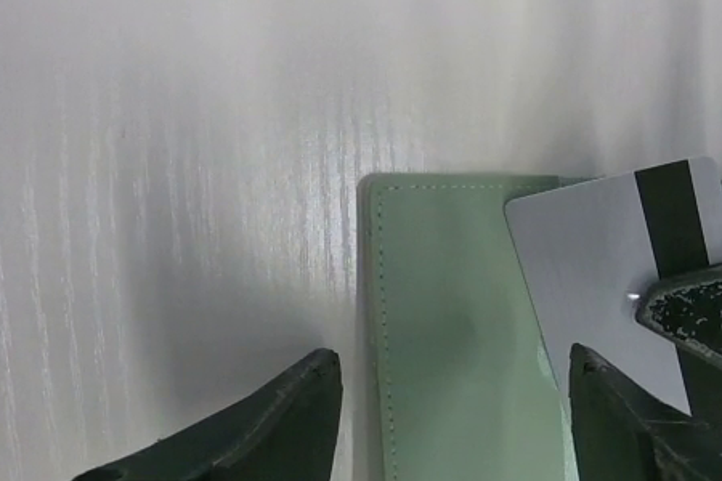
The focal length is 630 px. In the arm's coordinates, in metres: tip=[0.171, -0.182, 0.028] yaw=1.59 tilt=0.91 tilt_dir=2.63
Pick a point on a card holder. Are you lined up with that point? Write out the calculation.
Card holder: at (477, 470)
Going straight down, the gripper lands at: (417, 350)
Gap right in the picture ≈ 0.018 m
Gap up in the picture ≈ -0.037 m
Picture right, in the arm's axes = (cos(yaw), sin(yaw)) = (cos(1.59), sin(1.59)) = (-0.019, 1.000)
Picture up, in the arm's axes = (-sin(yaw), cos(yaw)) = (-1.000, -0.019)
Move = gap right · picture right + gap up · picture up = 0.018 · (-0.019, 1.000) + (-0.037) · (-1.000, -0.019) = (0.037, 0.019) m
New position = tip + move = (0.171, -0.182) + (0.037, 0.019) = (0.208, -0.163) m
Distance to move = √(0.037² + 0.019²) = 0.042 m
Lined up (within 0.02 m)? 0.042 ≥ 0.02, so no
